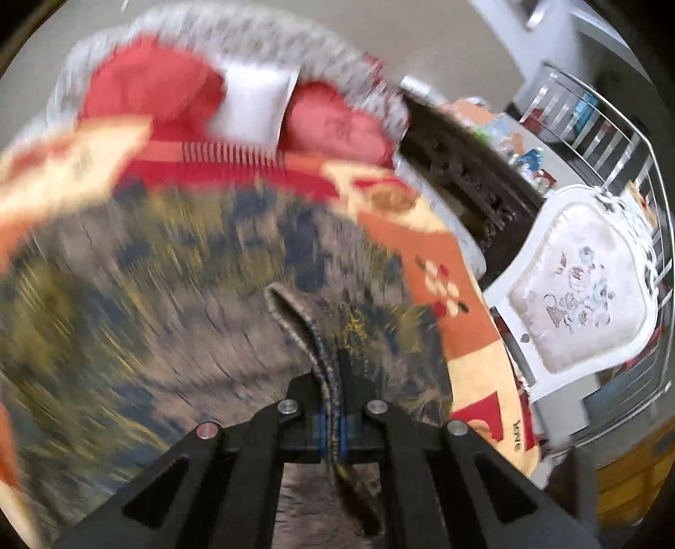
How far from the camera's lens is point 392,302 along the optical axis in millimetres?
289

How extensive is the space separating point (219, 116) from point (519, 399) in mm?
865

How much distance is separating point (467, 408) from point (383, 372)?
0.740 feet

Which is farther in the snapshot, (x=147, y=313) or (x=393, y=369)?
(x=393, y=369)

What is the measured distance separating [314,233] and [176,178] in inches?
6.68

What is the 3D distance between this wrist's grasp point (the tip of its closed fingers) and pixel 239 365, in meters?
0.092

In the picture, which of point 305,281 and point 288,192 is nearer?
point 305,281

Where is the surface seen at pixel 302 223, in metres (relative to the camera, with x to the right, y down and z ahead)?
(-0.025, -0.065, 0.255)

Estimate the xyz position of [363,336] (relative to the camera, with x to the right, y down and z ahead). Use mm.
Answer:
(29, 38, 203)

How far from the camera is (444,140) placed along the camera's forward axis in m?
0.923

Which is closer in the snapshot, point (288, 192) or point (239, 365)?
point (239, 365)

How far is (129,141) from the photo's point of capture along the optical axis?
23.7 centimetres

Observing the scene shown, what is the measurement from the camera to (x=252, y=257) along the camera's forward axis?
0.214m

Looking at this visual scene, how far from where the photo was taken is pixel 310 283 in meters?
0.234

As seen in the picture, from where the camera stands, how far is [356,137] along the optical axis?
0.689 m

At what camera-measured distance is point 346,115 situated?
27.17 inches

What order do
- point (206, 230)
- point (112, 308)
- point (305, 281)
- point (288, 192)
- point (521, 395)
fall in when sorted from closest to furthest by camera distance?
point (112, 308) → point (206, 230) → point (305, 281) → point (288, 192) → point (521, 395)

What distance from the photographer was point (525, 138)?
1.046 metres

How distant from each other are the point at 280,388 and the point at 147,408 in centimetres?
10.9

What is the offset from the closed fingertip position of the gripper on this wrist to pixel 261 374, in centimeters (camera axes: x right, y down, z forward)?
(-5.1, 3.3, 6.1)

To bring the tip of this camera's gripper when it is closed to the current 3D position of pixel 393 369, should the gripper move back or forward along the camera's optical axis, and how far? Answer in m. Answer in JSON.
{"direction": "forward", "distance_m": 0.078}

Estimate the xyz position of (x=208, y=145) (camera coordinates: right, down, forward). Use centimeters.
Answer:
(-17.2, -20.8, 30.8)

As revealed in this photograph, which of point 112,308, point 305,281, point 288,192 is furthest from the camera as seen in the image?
point 288,192

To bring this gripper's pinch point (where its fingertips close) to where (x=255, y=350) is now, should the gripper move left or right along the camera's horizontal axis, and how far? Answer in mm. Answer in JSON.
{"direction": "left", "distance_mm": 57}

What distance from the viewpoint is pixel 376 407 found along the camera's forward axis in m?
0.075

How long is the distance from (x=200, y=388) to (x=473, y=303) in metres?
0.466

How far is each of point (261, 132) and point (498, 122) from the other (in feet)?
4.707
